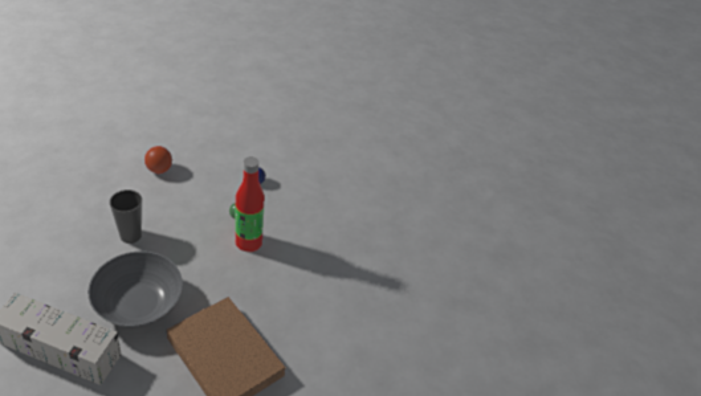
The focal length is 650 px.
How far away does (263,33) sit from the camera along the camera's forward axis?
2.028 m

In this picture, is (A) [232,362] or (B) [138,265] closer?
(A) [232,362]

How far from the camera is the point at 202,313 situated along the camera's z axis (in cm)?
121.1

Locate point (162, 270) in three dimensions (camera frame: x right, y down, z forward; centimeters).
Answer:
(-37.6, 14.6, 127.2)

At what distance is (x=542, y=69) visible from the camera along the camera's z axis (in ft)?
6.744

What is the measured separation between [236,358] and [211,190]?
0.470 metres

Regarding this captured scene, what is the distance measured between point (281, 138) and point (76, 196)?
1.734 ft

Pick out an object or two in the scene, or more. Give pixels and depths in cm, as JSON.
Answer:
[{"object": "ball", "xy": [158, 159], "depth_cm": 146.3}, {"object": "cup", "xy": [127, 219], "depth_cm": 128.4}, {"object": "bottle", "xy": [249, 208], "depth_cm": 128.3}, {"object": "box", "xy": [225, 355], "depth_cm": 115.6}]

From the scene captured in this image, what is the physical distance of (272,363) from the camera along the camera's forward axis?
1158 millimetres

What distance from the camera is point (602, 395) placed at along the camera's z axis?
1.248 m

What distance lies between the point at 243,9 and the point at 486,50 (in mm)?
809

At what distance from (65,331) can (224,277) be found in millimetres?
332

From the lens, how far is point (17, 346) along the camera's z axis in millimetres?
1120

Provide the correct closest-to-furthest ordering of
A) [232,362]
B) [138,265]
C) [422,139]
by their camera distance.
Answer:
[232,362]
[138,265]
[422,139]

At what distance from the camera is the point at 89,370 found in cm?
108.7

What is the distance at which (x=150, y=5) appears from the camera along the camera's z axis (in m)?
2.079

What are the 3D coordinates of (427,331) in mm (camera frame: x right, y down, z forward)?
(145, 258, 1293)
